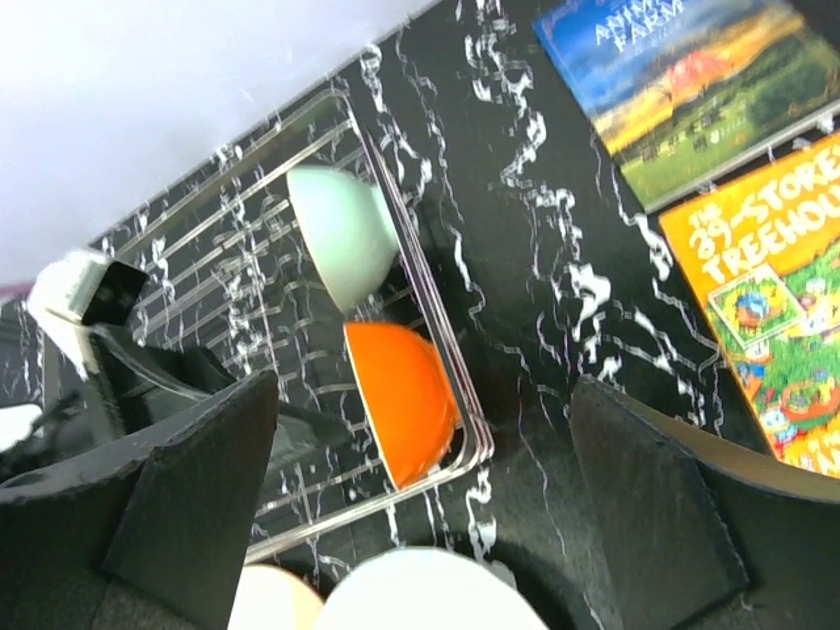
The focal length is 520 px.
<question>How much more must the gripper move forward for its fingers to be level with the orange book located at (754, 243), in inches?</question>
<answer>6.3 inches</answer>
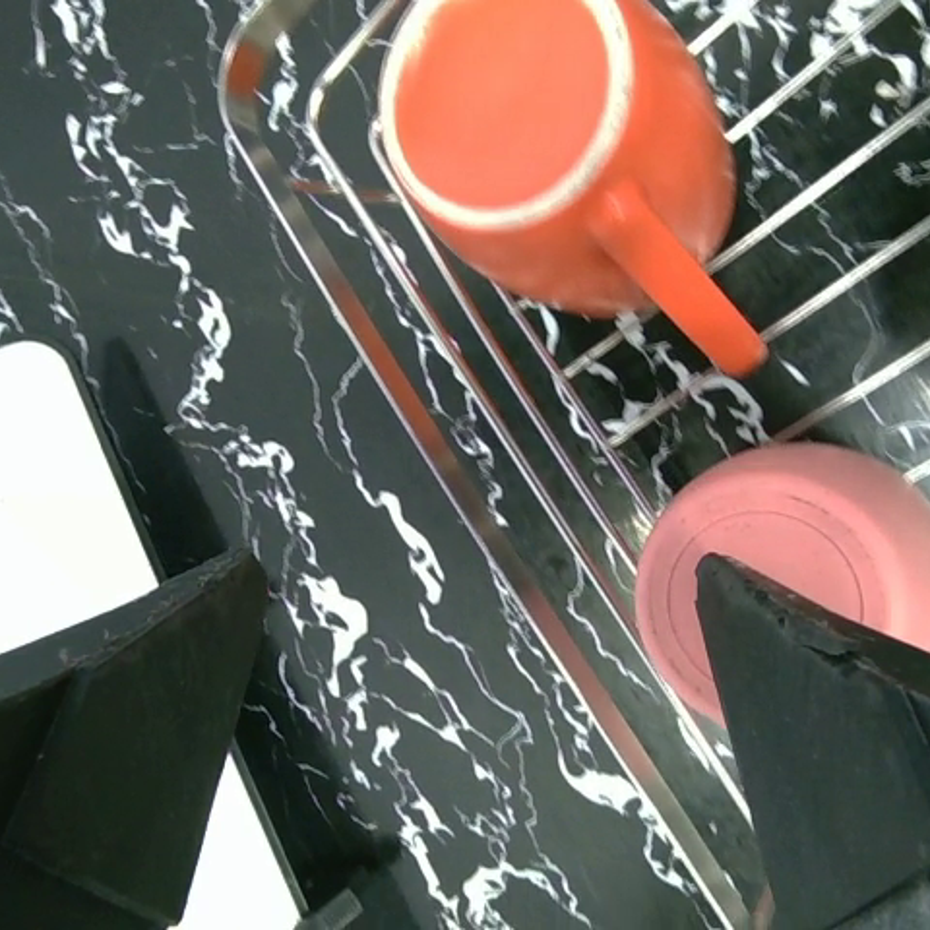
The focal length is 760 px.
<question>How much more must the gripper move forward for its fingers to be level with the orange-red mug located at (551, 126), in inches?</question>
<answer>2.9 inches</answer>
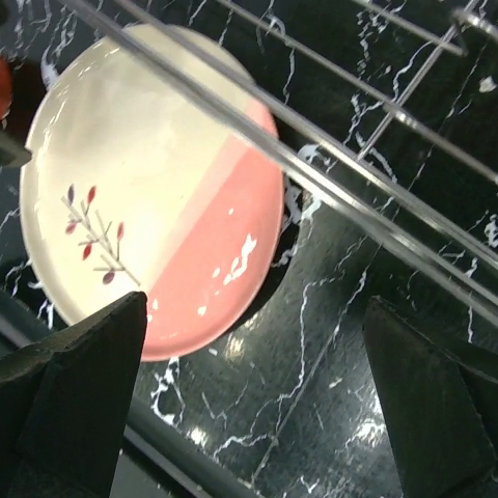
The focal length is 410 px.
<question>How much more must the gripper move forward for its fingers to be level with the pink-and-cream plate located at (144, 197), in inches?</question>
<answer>4.5 inches</answer>
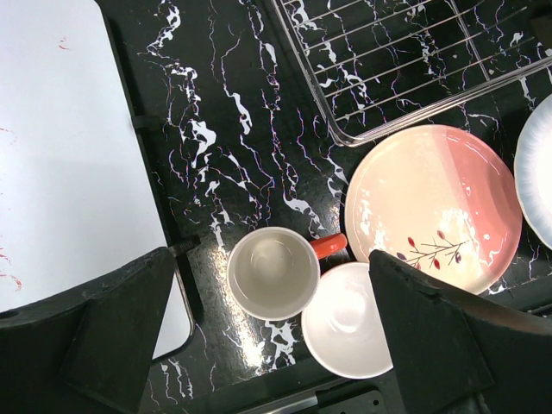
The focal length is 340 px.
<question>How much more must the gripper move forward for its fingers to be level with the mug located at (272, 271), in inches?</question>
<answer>3.2 inches</answer>
